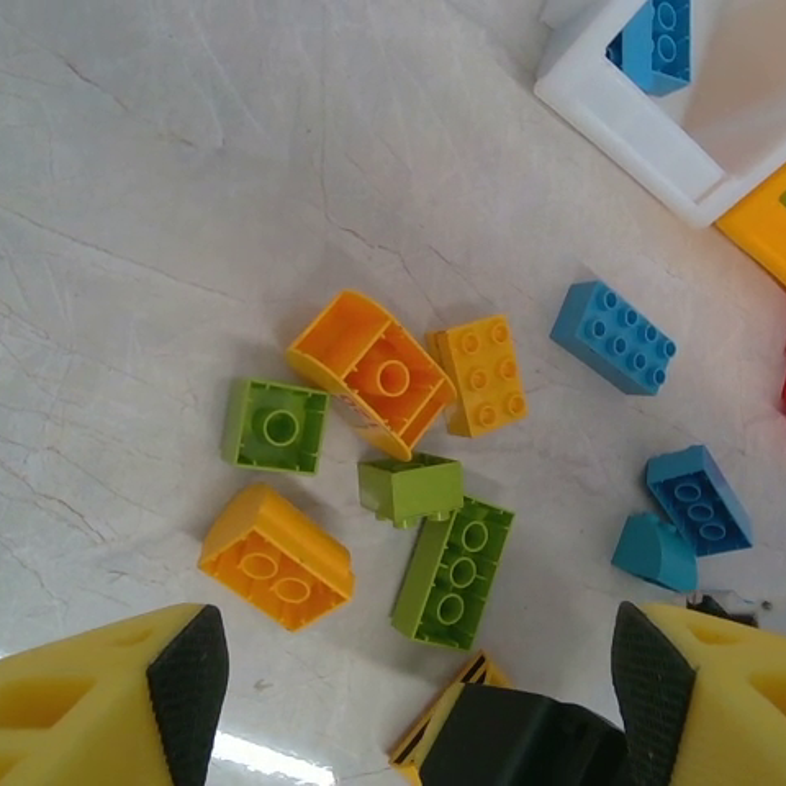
The white bin seen at [688, 162] gets reached by a sideways scan starting at the image centre if the scan goes which way, right or left? Format: JSON -> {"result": "right"}
If only the left half of the picture were kept, would the blue brick seen at [600, 328] be cropped out? Format: JSON -> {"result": "yes"}
